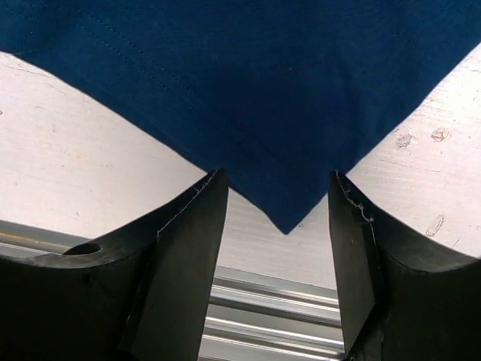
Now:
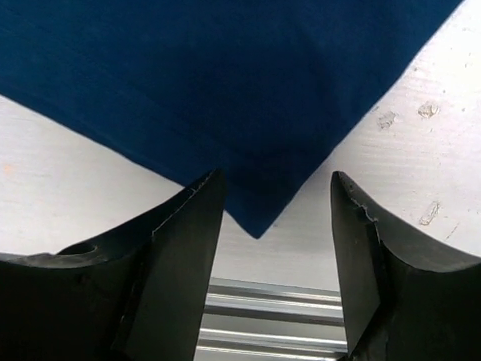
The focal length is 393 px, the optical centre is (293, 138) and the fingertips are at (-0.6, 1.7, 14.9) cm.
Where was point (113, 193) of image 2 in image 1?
[163, 186]
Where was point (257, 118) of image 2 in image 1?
[296, 130]
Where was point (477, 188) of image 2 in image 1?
[478, 206]
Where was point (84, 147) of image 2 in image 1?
[148, 144]
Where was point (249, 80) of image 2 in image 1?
[294, 99]
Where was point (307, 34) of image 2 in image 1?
[346, 65]
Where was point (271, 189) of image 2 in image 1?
[301, 192]
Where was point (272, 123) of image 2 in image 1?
[308, 135]
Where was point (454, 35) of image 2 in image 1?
[465, 75]
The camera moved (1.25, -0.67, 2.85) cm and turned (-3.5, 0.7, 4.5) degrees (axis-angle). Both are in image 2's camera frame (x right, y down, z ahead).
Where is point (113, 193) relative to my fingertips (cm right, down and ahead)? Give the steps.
Match in image 1: (163, 186)
Lens distortion: small
Without the rotation = (163, 186) rotated by (3.5, -0.7, -4.5) degrees = (162, 172)
Parallax in x = 162 - 113 = 49 px
Pixels from centre = 162 - 293 = -131 px
Depth = (focal length * move right - pixels from centre * move ahead) / parallax = (393 * 1.25 - (-131) * 2.85) / 49 = (491.25 - (-373.35)) / 49 = 864.6 / 49 = 17.6 cm
Right of the camera = (x - centre x) * depth / focal length = (113 - 293) * 17.6 / 393 = -8.1 cm
Down from the camera = (y - centre y) * depth / focal length = (193 - 138) * 17.6 / 393 = 2.5 cm
From the fingertips = (right, down, depth) - fingertips = (-8.1, 2.5, 17.6) - (-0.6, 1.7, 14.9) = (-7.5, 0.8, 2.7) cm
If I closed now, would that point be between the fingertips? no
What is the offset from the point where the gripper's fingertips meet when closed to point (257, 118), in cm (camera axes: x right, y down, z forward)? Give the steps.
Match in image 1: (296, 130)
Lens distortion: small
Without the rotation = (296, 130) rotated by (3.5, -0.7, -4.5) degrees = (290, 106)
Parallax in x = 290 - 257 = 33 px
Pixels from centre = 290 - 293 = -3 px
Depth = (focal length * move right - pixels from centre * move ahead) / parallax = (393 * 1.25 - (-3) * 2.85) / 33 = (491.25 - (-8.55)) / 33 = 499.8 / 33 = 15.1 cm
Right of the camera = (x - centre x) * depth / focal length = (257 - 293) * 15.1 / 393 = -1.4 cm
Down from the camera = (y - centre y) * depth / focal length = (118 - 138) * 15.1 / 393 = -0.8 cm
From the fingertips = (right, down, depth) - fingertips = (-1.4, -0.8, 15.1) - (-0.6, 1.7, 14.9) = (-0.8, -2.5, 0.2) cm
If I closed now, would that point be between the fingertips? no
